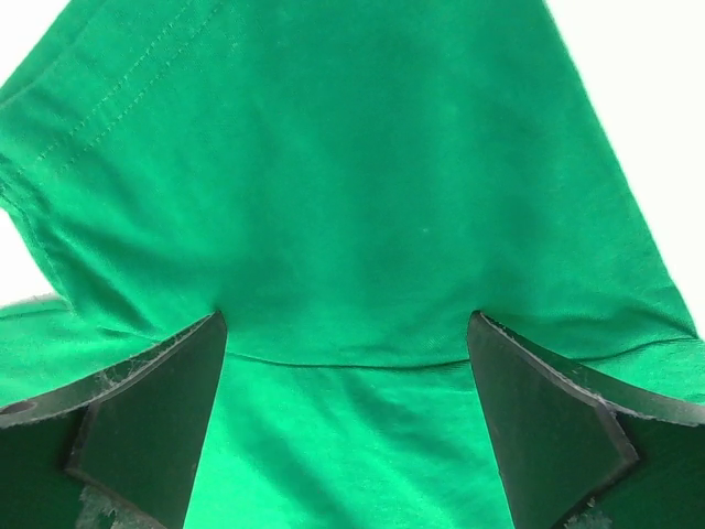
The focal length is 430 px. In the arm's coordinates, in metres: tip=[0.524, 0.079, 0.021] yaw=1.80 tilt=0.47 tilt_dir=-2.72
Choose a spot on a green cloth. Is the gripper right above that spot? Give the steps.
Green cloth: at (350, 175)
Spot straight below the gripper: (345, 320)
Gap right in the image: about 0.002 m
Gap up in the image: about 0.052 m
Image right, in the arm's axes = (cos(yaw), sin(yaw)) = (cos(1.80), sin(1.80)) = (-0.227, 0.974)
Image up, in the arm's axes = (-sin(yaw), cos(yaw)) = (-0.974, -0.227)
Move = gap right * image right + gap up * image up = 0.002 * (-0.227, 0.974) + 0.052 * (-0.974, -0.227) = (-0.051, -0.010) m
New position = tip + move = (0.524, 0.079) + (-0.051, -0.010) = (0.473, 0.069) m
Length of the move = sqrt((-0.051)^2 + (-0.010)^2) = 0.052 m
Lined up (within 0.02 m)? 0.052 >= 0.02, so no
